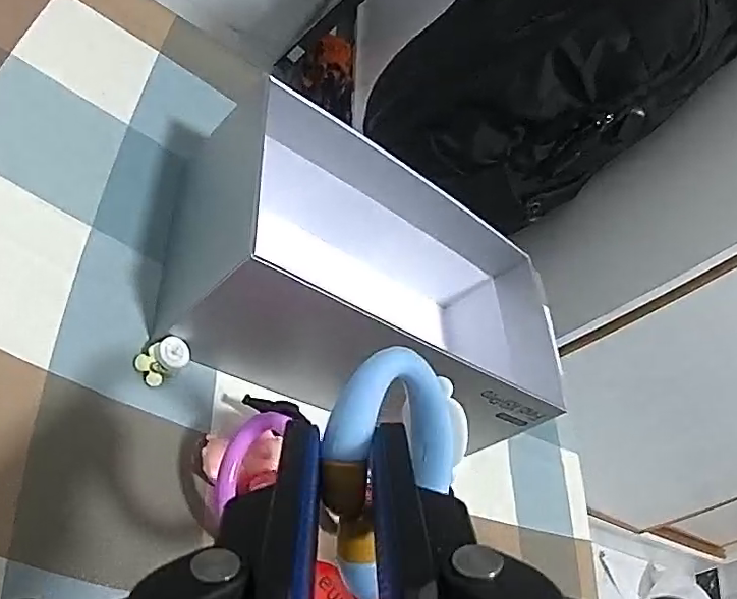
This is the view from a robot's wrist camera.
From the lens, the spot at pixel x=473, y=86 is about 590 mm away.
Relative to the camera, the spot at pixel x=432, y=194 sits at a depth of 297 mm.
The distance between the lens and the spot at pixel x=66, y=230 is 208 mm.
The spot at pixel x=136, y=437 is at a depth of 193 mm.
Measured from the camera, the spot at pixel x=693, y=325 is 580 mm away.
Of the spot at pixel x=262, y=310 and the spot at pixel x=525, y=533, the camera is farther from the spot at pixel x=525, y=533.
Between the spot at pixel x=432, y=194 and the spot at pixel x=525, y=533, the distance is 191 mm.
